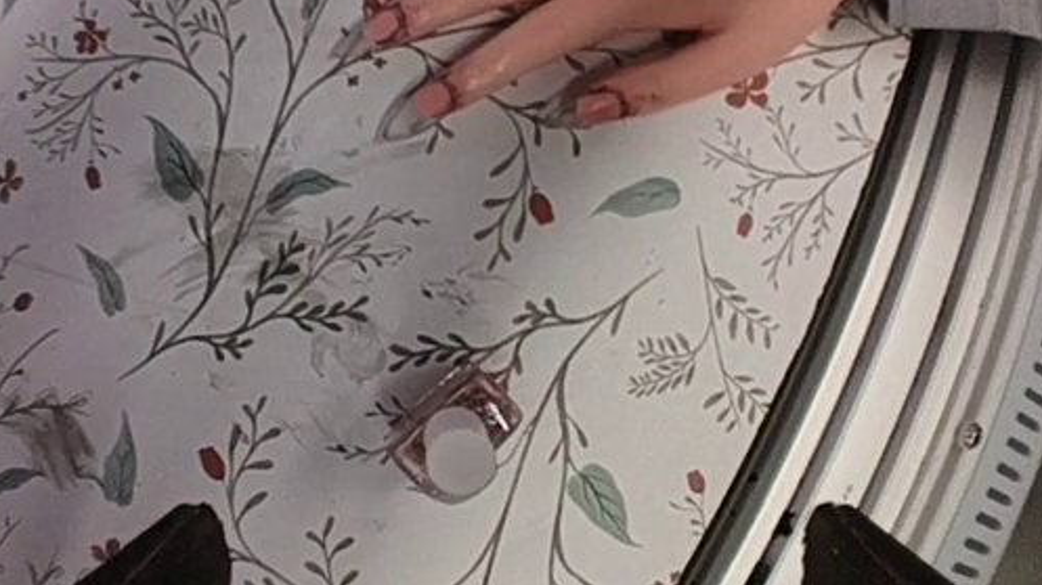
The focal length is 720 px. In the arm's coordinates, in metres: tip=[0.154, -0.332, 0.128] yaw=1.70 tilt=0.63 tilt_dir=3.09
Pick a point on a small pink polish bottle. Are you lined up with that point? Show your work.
Small pink polish bottle: at (451, 432)
Where the gripper would land if lowered straight down: (480, 471)
Gap right in the picture ≈ -0.007 m
Gap up in the picture ≈ 0.009 m
Picture right, in the arm's axes = (cos(yaw), sin(yaw)) = (cos(1.70), sin(1.70)) = (-0.129, 0.992)
Picture up, in the arm's axes = (-sin(yaw), cos(yaw)) = (-0.992, -0.129)
Move = gap right × picture right + gap up × picture up = -0.007 × (-0.129, 0.992) + 0.009 × (-0.992, -0.129) = (-0.008, -0.008) m
Target = tip + move = (0.154, -0.332) + (-0.008, -0.008) = (0.146, -0.340) m
Length of the move = √((-0.008)² + (-0.008)²) = 0.011 m
Lined up (within 0.02 m)? 0.011 < 0.02, so yes
